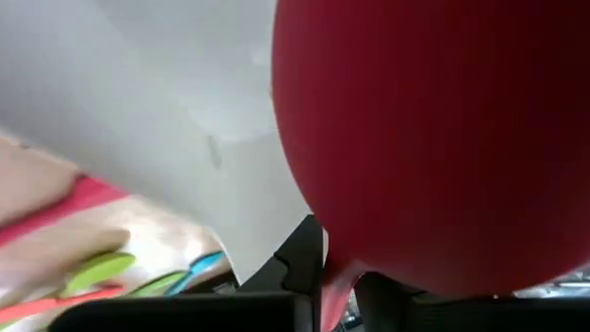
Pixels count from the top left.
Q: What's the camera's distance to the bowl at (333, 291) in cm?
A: roughly 8.3 cm
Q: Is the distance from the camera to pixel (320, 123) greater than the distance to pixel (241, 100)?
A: nope
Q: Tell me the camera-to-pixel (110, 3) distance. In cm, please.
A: roughly 9.6 cm
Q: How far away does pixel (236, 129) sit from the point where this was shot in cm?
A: roughly 18.3 cm
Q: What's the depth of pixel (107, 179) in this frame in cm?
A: roughly 17.7 cm
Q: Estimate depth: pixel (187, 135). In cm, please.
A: roughly 17.2 cm
